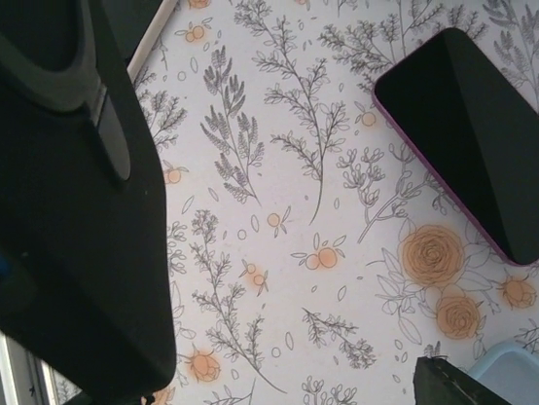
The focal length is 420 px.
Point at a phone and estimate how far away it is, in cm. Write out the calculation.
Position in the image: (525, 190)
Opposite edges: (442, 185), (532, 108)
Apparent span = √((532 − 442)² + (185 − 108)²) = 118 px
Physical span ≈ 7.2 cm
Distance = focal length × physical span / apparent span = 420 × 7.2 / 118 = 25.6 cm
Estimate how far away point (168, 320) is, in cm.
8.7
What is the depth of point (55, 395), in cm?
28.3
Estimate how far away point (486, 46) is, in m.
0.265
